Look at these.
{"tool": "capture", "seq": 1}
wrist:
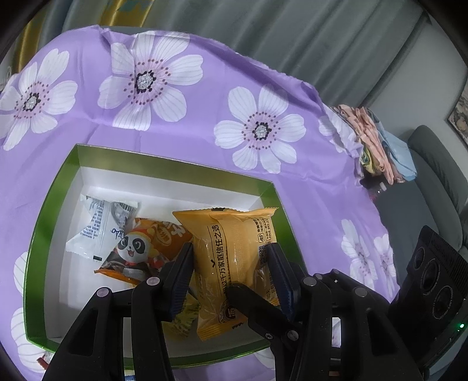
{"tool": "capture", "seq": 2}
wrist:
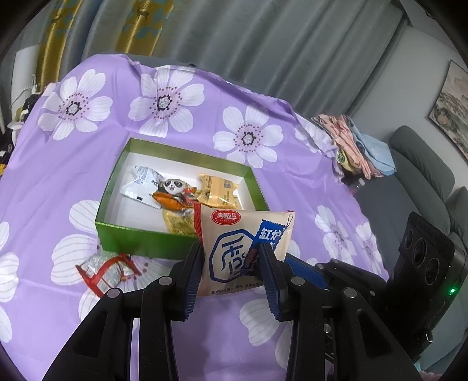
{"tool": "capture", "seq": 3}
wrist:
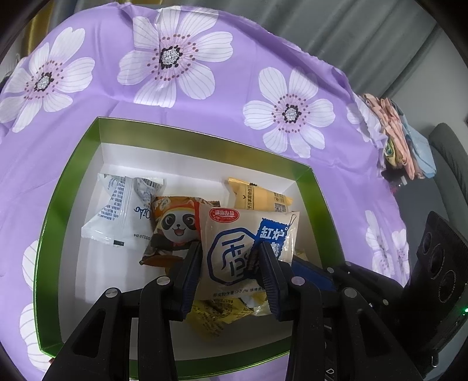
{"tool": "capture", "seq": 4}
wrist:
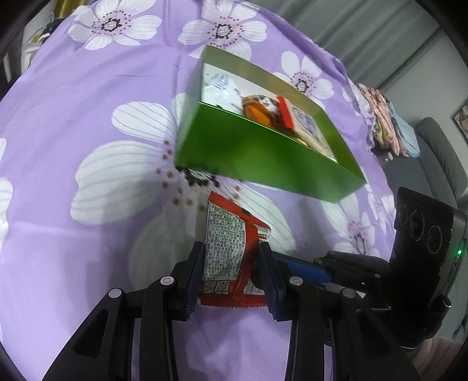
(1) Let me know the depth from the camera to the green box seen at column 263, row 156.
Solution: 6.2 inches
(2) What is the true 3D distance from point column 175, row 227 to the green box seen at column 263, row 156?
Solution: 3.8 inches
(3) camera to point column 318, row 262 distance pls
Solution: 5.4 inches
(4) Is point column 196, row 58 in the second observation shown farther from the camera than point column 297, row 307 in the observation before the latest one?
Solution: yes
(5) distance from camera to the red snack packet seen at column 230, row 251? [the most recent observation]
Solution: 4.5 inches
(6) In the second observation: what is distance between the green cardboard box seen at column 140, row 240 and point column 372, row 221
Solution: 34.7 inches
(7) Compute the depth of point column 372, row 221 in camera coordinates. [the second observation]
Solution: 25.3 inches
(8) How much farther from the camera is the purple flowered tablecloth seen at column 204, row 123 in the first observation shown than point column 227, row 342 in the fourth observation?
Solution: 10.6 inches
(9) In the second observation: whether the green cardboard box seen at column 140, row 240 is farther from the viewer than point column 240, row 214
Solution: yes
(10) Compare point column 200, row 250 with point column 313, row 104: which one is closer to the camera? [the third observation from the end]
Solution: point column 200, row 250
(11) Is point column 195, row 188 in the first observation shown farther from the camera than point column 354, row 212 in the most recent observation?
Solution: no
